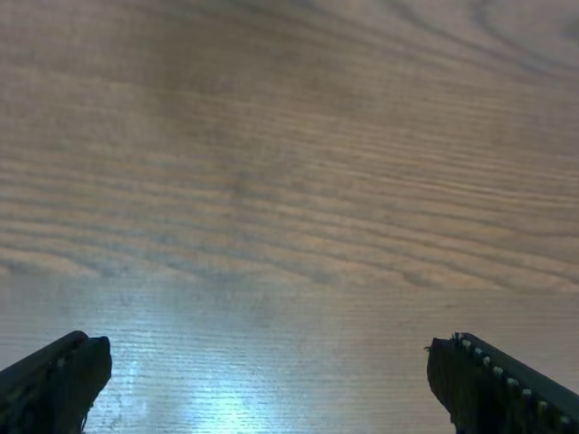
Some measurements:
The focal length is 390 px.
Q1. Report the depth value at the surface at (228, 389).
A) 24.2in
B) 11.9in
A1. B) 11.9in

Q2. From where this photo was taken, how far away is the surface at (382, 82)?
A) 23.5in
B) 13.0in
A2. B) 13.0in

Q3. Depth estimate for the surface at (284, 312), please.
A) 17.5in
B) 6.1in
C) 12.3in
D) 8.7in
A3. C) 12.3in

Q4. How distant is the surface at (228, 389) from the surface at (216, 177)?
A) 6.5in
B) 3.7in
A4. A) 6.5in

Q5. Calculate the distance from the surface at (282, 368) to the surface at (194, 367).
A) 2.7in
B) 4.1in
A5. A) 2.7in

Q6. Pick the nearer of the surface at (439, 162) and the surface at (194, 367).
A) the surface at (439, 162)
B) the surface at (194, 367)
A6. B) the surface at (194, 367)

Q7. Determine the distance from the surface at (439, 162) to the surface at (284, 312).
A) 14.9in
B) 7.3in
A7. B) 7.3in

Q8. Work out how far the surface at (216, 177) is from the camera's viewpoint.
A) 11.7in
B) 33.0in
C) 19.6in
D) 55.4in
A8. A) 11.7in

